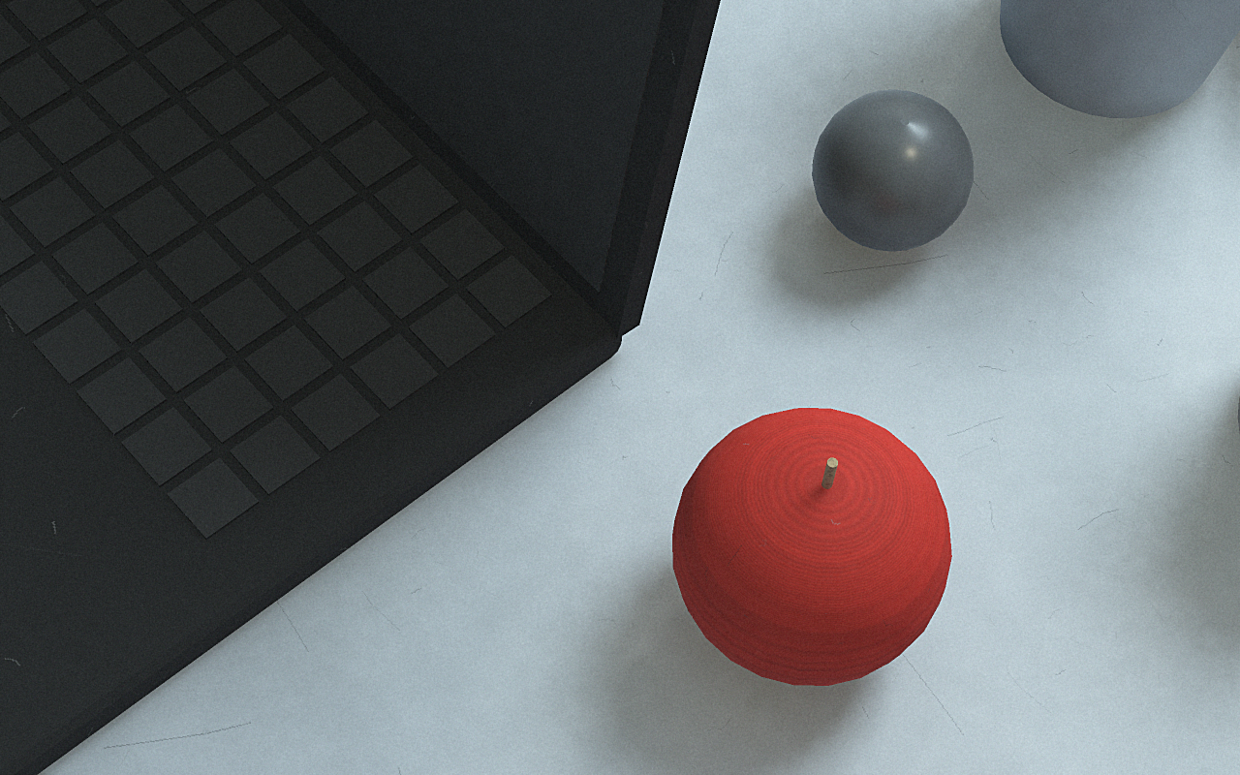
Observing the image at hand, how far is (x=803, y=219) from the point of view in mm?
681

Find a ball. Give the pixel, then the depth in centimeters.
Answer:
(892, 170), 64.3 centimeters

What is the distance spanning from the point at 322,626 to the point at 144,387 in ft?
0.25

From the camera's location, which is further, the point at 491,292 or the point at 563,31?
the point at 491,292

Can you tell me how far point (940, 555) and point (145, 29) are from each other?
0.27 metres

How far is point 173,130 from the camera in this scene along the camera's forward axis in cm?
66.9

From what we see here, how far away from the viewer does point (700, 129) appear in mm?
695

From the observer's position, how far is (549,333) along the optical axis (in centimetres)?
64.4

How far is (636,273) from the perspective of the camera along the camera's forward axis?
24.66 inches

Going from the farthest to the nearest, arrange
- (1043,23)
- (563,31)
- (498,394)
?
(1043,23) → (498,394) → (563,31)

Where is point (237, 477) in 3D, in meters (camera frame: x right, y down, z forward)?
(-0.094, 0.022, 0.617)

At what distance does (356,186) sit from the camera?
664 mm

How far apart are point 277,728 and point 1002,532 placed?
18.8 centimetres

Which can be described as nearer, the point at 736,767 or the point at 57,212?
the point at 736,767

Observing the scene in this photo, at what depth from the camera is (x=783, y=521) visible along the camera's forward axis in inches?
22.26

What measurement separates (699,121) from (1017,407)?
122mm

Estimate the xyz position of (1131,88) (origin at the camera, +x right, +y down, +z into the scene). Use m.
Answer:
(0.141, -0.082, 0.689)

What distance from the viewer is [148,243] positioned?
2.134 ft
